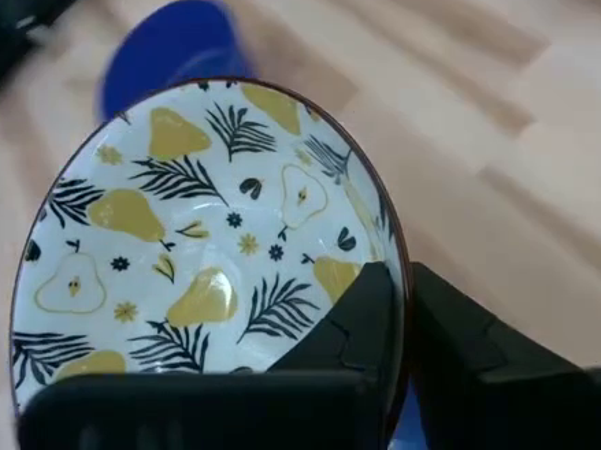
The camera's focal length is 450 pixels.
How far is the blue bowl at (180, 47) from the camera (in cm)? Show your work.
Actual size ≈ 10.0 cm
Opposite edges: (107, 71), (234, 33)
Size in pixels = √((234 − 107)² + (71 − 33)²) = 133 px
Distance = focal length × actual size / size in pixels = 450 × 10.0 / 133 = 33.8 cm
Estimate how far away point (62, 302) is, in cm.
14.0
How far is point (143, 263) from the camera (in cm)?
15.1
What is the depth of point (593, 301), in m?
0.202
